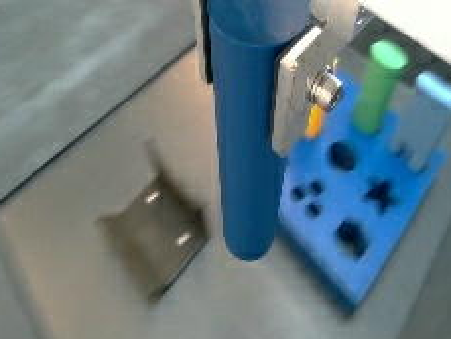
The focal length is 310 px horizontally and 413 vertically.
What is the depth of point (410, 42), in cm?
53.9
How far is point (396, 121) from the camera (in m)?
0.47
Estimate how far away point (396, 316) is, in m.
0.39
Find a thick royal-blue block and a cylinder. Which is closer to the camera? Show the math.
Thick royal-blue block: pixel (257, 10), depth: about 11.7 cm
Cylinder: pixel (386, 62), depth: about 38.6 cm
Compare the depths: 11.7 < 38.6
Closer to the camera: thick royal-blue block
